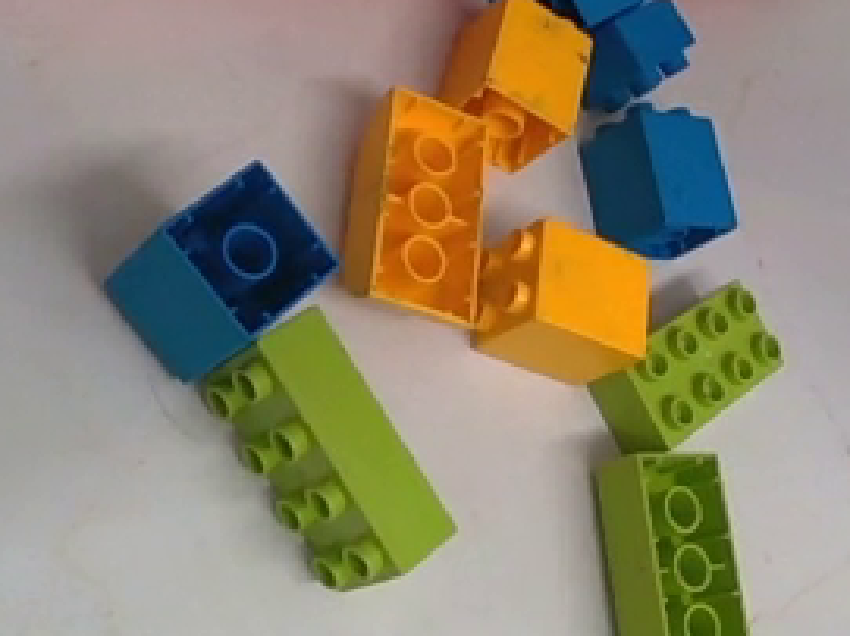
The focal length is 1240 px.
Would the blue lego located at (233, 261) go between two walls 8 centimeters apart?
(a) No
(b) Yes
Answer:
(b)
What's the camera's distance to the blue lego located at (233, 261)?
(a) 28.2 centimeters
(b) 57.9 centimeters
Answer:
(a)
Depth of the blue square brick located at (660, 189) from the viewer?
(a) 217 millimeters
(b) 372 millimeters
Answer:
(b)
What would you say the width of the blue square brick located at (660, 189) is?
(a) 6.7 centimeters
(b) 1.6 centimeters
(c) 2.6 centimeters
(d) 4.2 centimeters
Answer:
(d)
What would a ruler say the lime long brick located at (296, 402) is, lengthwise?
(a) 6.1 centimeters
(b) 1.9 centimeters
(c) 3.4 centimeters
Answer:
(a)
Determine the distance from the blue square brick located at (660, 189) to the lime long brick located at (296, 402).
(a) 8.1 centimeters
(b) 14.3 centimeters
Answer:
(b)
